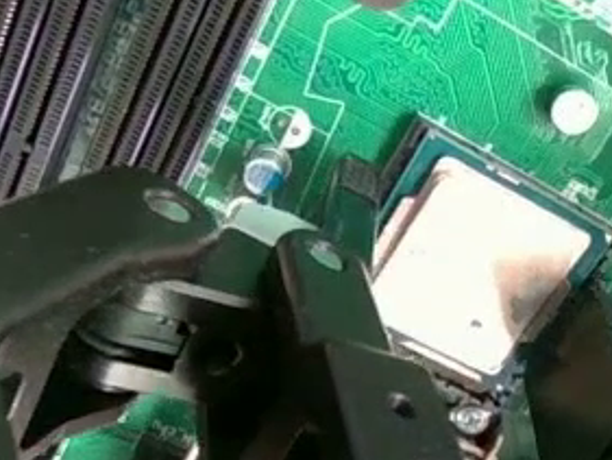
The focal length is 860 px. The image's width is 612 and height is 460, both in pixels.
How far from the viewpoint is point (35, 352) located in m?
0.09

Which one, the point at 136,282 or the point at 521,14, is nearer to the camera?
the point at 136,282

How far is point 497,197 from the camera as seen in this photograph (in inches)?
5.74

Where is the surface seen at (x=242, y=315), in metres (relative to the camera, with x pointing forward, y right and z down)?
(0.110, -0.008, 0.011)

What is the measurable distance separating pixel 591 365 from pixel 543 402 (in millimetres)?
14

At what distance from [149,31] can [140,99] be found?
11mm

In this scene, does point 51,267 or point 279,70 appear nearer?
point 51,267

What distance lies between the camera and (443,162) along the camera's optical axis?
0.14m

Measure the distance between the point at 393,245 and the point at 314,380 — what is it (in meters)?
0.06

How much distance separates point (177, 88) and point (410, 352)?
61mm

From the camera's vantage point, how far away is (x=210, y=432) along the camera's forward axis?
0.364 ft

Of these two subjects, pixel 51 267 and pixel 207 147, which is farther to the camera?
pixel 207 147

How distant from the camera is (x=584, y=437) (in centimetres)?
12.7

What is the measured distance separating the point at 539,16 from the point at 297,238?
2.22 inches

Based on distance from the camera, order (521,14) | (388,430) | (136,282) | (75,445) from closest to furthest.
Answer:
(388,430) < (136,282) < (521,14) < (75,445)

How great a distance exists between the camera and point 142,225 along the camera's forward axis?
0.10 m

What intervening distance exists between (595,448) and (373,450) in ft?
0.19

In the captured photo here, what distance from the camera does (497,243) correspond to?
14.8 cm

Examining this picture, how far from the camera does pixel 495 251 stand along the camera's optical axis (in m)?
0.15

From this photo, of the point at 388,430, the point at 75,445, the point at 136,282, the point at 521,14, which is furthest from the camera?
the point at 75,445

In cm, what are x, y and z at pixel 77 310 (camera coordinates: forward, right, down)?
(9.4, -2.4, 0.9)

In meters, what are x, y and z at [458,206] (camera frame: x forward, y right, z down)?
(0.147, 0.026, -0.004)

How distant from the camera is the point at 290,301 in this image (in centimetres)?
10.2
